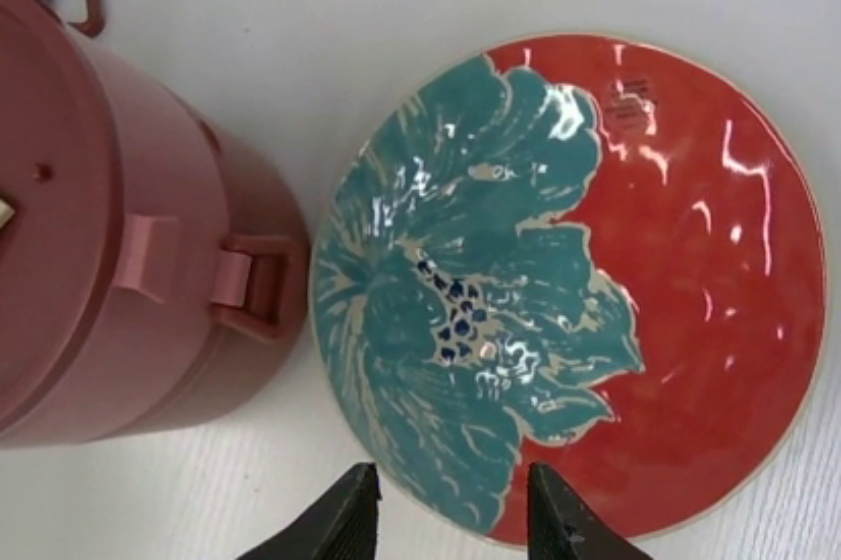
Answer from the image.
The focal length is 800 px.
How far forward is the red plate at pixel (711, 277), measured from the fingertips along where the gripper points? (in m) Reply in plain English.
The fingertips would draw level with the red plate at pixel (711, 277) after a forward move of 0.158 m.

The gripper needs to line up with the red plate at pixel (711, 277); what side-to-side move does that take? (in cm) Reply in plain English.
Compared with the fingertips, the red plate at pixel (711, 277) sits off to the side by 10.6 cm right.

